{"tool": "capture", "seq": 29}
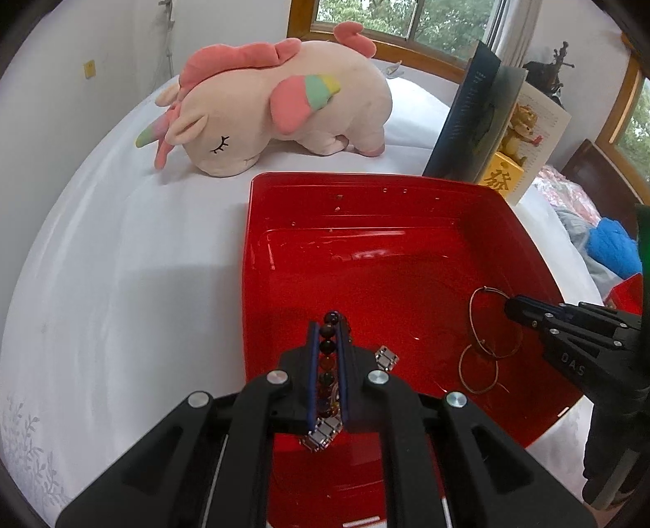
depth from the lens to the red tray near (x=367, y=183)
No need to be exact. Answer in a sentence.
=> From the lens, the red tray near (x=367, y=183) is about 21 cm away.
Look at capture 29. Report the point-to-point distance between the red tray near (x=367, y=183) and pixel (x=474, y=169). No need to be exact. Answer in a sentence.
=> The red tray near (x=367, y=183) and pixel (x=474, y=169) sit about 16 cm from each other.
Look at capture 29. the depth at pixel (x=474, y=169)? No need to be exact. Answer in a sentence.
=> The distance from the camera to pixel (x=474, y=169) comes out to 25 cm.
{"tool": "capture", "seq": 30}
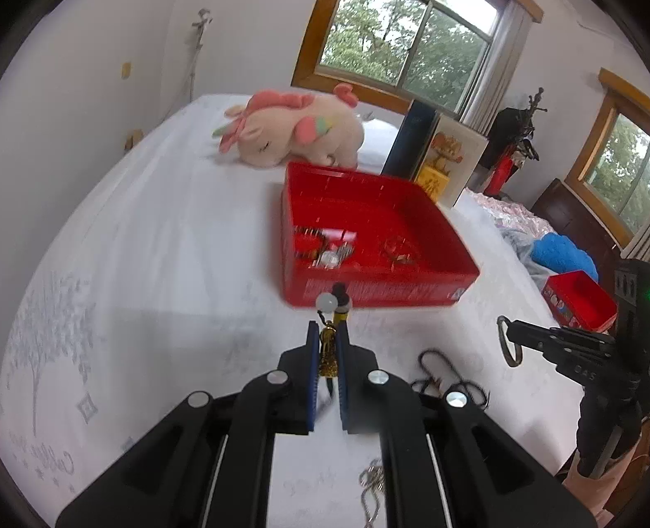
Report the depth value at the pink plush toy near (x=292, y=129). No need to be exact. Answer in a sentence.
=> The pink plush toy near (x=292, y=129) is at a depth of 42 cm.
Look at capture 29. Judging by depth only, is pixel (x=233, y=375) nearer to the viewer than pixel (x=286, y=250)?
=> Yes.
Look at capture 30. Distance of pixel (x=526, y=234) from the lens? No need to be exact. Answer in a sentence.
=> Relative to the camera, pixel (x=526, y=234) sits at a depth of 83 cm.
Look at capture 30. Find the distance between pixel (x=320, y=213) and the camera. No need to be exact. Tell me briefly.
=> Pixel (x=320, y=213) lies at roughly 41 cm from the camera.
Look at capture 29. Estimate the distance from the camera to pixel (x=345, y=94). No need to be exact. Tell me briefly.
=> Looking through the camera, pixel (x=345, y=94) is about 24 cm away.
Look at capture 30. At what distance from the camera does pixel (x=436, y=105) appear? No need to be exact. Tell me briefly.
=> Pixel (x=436, y=105) sits 180 cm from the camera.
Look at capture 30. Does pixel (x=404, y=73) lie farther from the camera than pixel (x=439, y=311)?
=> Yes.
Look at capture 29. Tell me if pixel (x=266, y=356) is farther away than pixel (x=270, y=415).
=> Yes.
